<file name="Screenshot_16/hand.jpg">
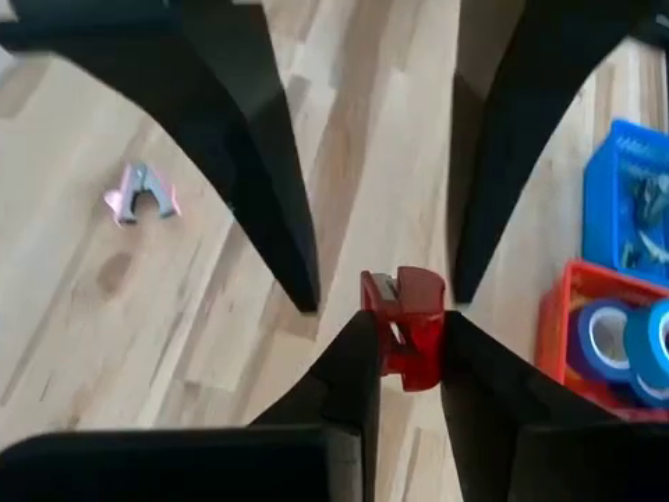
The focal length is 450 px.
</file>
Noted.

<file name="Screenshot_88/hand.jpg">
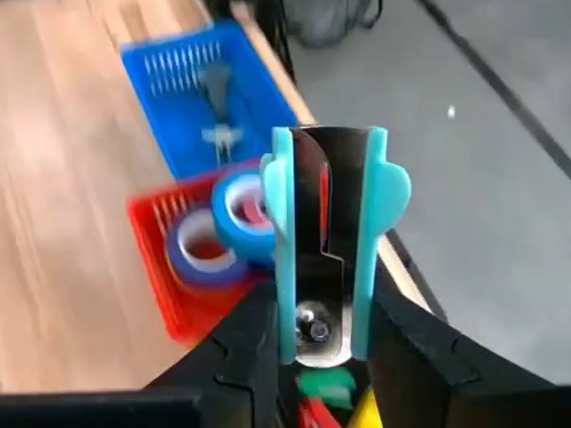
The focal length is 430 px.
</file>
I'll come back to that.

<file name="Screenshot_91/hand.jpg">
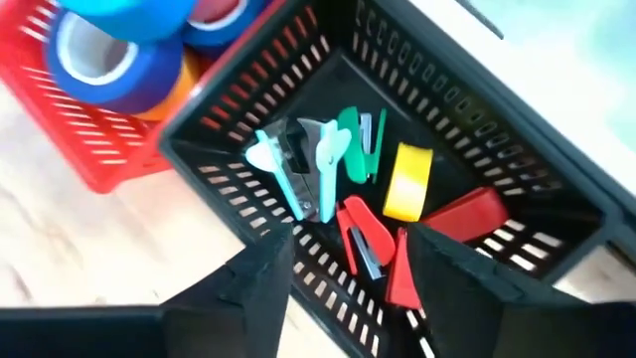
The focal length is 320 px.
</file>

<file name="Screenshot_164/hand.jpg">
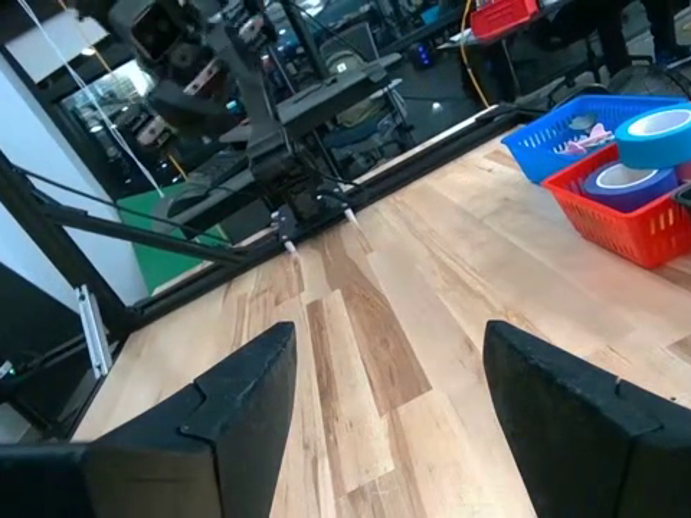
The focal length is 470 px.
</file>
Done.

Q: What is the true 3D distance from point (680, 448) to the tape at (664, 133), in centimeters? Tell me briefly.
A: Estimated: 35.3 centimeters.
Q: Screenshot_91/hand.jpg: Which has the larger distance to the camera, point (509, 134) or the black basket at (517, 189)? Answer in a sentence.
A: It would be the black basket at (517, 189).
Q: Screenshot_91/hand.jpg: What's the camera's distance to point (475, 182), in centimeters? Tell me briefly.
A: 17.0 centimeters.
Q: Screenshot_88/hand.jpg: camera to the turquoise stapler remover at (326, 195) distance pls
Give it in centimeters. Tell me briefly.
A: 9.0 centimeters from the camera.
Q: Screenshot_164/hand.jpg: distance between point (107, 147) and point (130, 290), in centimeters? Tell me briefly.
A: About 111.6 centimeters apart.
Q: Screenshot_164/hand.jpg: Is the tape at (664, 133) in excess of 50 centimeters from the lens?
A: Nope.
